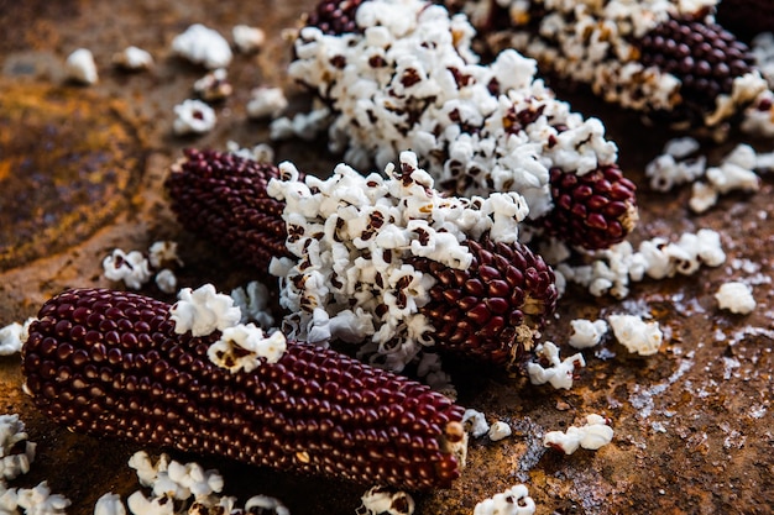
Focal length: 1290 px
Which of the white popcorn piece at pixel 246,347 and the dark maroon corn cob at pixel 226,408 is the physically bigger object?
In real life, the dark maroon corn cob.

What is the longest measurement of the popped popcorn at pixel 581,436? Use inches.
About 0.9 inches, I think.

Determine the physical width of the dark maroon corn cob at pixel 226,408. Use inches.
Best guess: 1.4 inches.

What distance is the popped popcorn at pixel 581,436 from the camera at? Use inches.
The depth is 16.2 inches.

